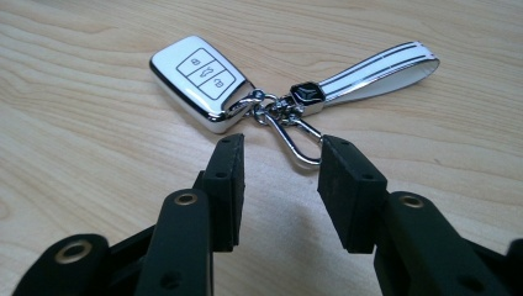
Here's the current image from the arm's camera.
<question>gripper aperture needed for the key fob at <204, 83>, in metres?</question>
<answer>0.037 metres</answer>
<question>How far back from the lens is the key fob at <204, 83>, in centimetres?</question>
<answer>14.5 centimetres</answer>
